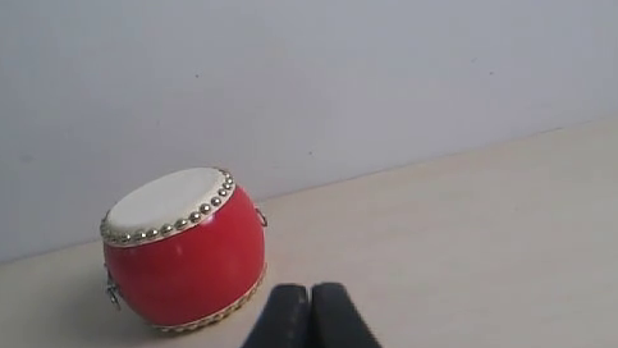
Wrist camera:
Which side edge, left or right, could the drum reach only after the longer sideways trip? right
Is the drum's pixel x-coordinate greater than half the image width? no
